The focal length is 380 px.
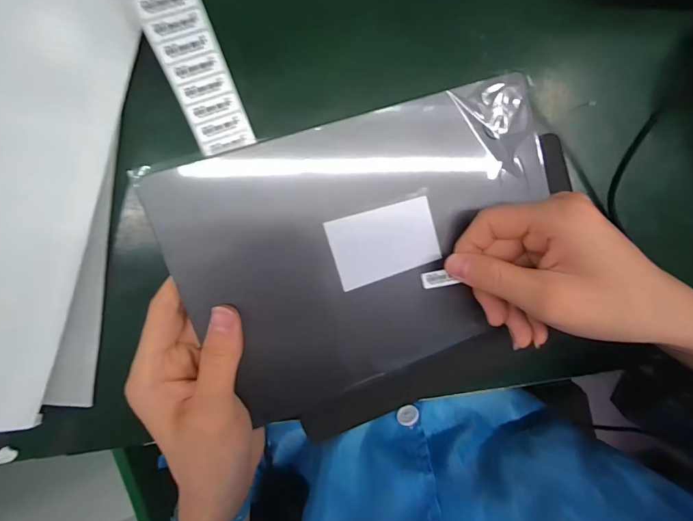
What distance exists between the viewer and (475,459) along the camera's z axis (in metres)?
0.30

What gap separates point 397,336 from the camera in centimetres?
28.6

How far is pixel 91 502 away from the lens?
62.8cm

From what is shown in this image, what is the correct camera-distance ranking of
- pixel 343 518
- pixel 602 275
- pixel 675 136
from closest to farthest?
pixel 602 275 → pixel 343 518 → pixel 675 136

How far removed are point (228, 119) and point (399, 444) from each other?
278mm

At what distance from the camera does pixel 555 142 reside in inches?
11.01

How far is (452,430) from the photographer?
343mm

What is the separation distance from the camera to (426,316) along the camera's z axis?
286 millimetres

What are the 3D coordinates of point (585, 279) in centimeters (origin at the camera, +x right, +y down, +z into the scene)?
(12.8, 1.0, 20.4)

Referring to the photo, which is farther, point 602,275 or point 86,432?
point 86,432

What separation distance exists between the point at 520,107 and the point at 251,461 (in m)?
0.29

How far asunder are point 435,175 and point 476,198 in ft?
0.11

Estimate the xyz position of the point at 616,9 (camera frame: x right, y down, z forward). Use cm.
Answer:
(20.7, -19.3, 28.7)

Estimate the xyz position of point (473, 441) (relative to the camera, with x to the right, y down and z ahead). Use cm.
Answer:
(10.8, 15.3, 32.8)

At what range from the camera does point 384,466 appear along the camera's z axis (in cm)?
30.4

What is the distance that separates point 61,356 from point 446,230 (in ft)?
0.85

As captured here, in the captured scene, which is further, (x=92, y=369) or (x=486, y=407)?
(x=486, y=407)

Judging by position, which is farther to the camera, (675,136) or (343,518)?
(675,136)

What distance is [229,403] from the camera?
0.703ft

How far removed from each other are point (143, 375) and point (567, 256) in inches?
9.56

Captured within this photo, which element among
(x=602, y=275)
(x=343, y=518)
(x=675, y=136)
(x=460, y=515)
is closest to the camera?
(x=602, y=275)

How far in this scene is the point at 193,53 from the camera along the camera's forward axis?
0.23 meters

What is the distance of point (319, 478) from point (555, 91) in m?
0.36
